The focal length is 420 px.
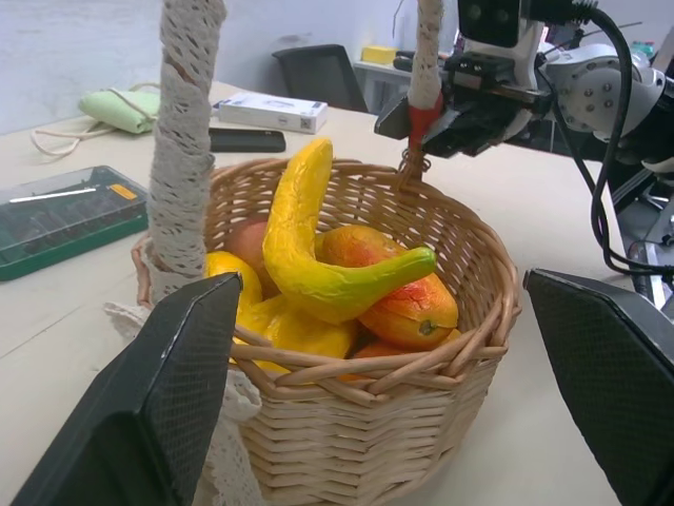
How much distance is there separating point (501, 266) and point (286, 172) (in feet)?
0.433

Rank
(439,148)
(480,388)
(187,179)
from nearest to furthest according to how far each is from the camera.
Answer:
(187,179)
(480,388)
(439,148)

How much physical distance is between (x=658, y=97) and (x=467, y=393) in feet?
0.913

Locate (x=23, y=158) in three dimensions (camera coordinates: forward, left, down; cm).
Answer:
(52.9, 39.9, -12.3)

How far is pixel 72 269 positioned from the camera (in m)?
0.343

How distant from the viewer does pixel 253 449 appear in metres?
0.162

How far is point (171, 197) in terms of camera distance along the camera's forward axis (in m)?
0.119

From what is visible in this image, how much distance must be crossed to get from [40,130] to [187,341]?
0.663 metres

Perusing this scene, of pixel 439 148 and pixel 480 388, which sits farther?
pixel 439 148

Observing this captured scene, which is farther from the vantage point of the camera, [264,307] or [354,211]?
[354,211]

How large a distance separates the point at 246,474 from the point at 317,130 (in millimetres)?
617

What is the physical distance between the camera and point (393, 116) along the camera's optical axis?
0.267m

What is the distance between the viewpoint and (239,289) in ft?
0.332

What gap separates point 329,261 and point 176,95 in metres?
0.188

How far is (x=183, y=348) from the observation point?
68 mm

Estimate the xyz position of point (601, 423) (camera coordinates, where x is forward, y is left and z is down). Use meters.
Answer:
(0.073, -0.047, 0.030)

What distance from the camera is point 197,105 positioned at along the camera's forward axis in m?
0.112

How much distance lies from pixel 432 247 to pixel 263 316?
13.3 centimetres

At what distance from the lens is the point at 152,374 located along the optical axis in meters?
0.060

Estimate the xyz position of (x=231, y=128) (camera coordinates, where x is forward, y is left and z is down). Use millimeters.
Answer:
(696, 174, -211)

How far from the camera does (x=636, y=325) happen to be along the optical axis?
6.5cm

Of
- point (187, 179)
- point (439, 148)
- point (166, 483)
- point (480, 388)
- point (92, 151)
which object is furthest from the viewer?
point (92, 151)

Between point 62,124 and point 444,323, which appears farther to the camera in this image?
point 62,124
